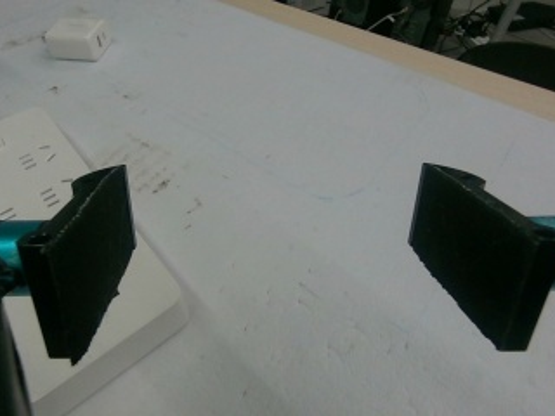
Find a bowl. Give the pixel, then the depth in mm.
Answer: Not in frame.
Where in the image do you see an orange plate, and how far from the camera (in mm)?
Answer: Not in the image.
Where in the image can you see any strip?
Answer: (14,182)
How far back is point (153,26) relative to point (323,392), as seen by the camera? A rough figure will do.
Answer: ~241 millimeters.
